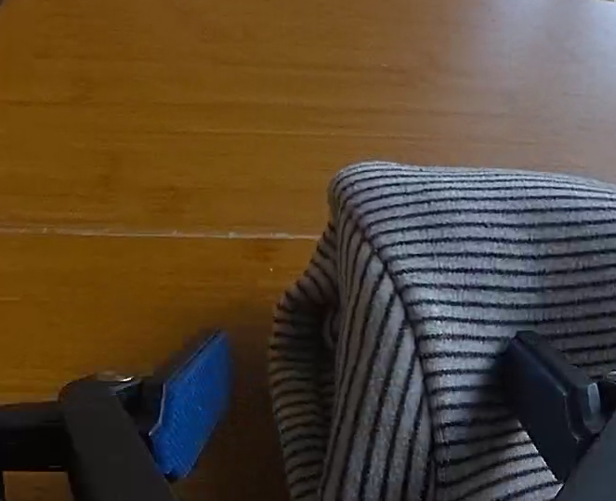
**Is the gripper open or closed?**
Open

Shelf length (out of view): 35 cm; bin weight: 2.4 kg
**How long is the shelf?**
35 cm

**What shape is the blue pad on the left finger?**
Roughly rectangular

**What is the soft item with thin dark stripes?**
A piece of striped fabric

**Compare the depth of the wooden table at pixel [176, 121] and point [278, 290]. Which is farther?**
the wooden table at pixel [176, 121]

